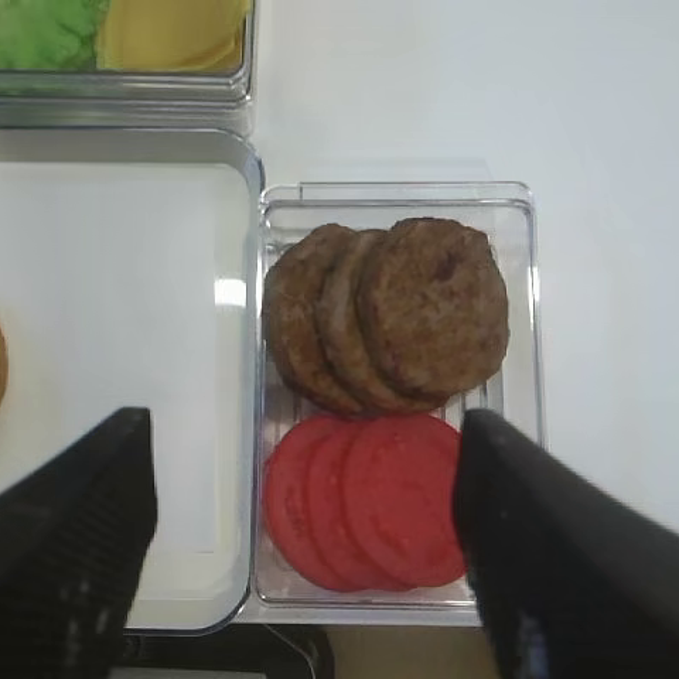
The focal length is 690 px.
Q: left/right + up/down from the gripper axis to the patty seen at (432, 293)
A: right: 0.061 m; down: 0.042 m
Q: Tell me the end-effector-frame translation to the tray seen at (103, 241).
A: left: 0.112 m; down: 0.034 m; forward: 0.270 m
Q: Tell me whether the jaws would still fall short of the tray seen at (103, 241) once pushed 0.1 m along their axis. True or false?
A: true
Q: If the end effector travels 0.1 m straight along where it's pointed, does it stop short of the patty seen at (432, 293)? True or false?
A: true
